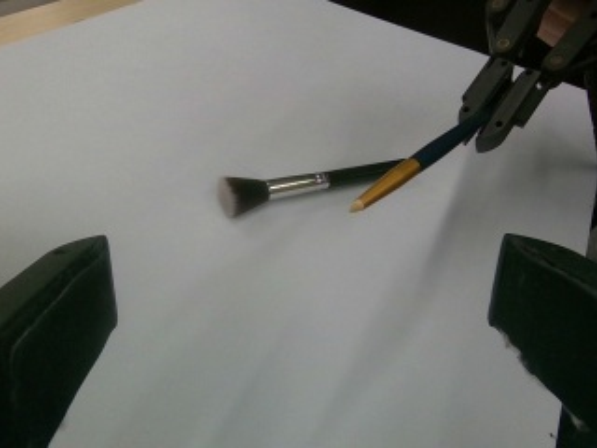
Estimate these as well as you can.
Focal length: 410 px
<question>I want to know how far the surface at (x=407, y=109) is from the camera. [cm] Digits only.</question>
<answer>38</answer>
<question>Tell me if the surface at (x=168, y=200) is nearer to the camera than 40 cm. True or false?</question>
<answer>true</answer>
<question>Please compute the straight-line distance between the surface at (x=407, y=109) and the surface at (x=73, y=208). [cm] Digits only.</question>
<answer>30</answer>
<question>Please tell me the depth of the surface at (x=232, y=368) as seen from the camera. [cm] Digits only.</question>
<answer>19</answer>
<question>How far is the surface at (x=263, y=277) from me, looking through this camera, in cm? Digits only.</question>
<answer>23</answer>
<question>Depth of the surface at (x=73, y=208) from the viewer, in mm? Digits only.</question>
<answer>238</answer>
